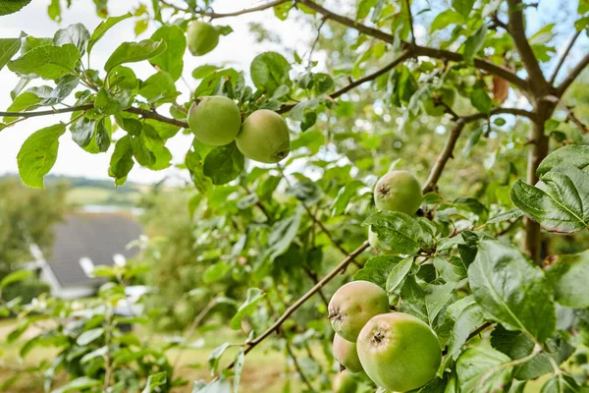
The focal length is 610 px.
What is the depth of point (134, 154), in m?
0.746
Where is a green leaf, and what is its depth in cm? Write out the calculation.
Location: (512, 290)
Opposite edges: (479, 242), (551, 334)
Size in pixels = √((551 - 479)² + (334 - 242)²) = 117 px
Real size ≈ 9.0 cm
Distance = focal length × real size / size in pixels = 610 × 9.0 / 117 = 46.9 cm
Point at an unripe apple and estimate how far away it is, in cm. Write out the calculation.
Location: (355, 308)
Opposite edges: (333, 327), (380, 287)
Size in pixels = √((380 - 333)² + (327 - 287)²) = 62 px
Real size ≈ 6.0 cm
Distance = focal length × real size / size in pixels = 610 × 6.0 / 62 = 59.0 cm
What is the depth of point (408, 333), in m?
0.526
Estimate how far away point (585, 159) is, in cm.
56.2
